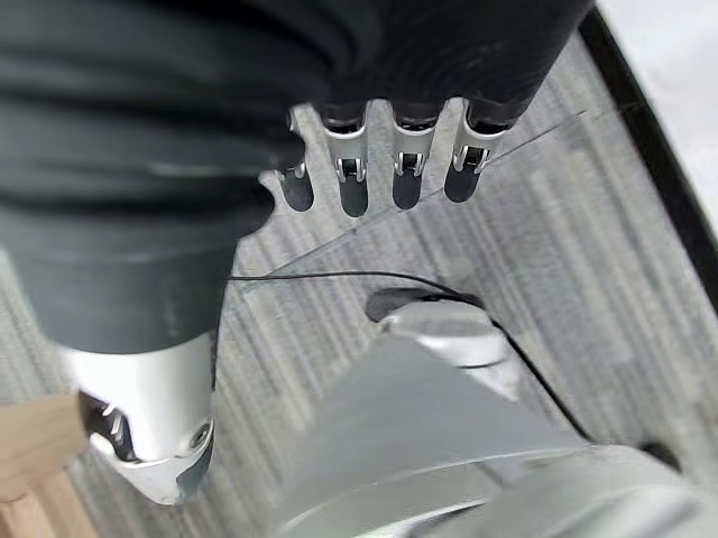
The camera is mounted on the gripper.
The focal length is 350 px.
- Range to point (364, 413)?
- The depth is 0.167 meters.
- How far off is point (494, 300) from whoever took this picture?
- Somewhere near 0.554 meters.
- Nearer to camera: point (227, 507), or point (522, 269)?
- That's point (522, 269).
- What's the camera depth reading for point (539, 194)?
- The depth is 0.533 meters.
- Point (82, 55) is how far from the camera?
- Its depth is about 0.034 meters.
- So how far away from us is point (489, 167) in this picture?
- It's about 0.545 meters away.
- Judging from the image, how far is point (364, 413) from point (539, 194)?
- roughly 0.504 meters
